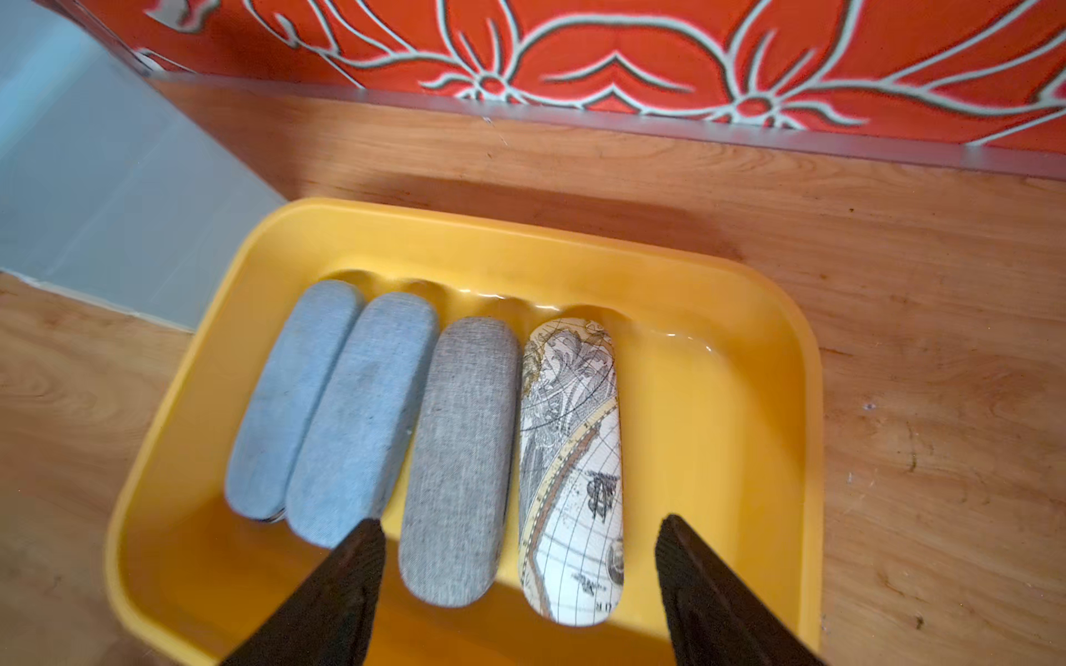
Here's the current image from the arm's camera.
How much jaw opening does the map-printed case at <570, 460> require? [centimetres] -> Approximately 5.8 centimetres.
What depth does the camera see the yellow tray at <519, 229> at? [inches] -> About 8.9 inches.
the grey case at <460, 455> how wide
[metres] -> 0.063 metres or so.
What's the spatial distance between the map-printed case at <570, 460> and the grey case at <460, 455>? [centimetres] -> It's about 6.5 centimetres.
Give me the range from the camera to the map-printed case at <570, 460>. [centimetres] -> Somewhere near 21.2 centimetres.
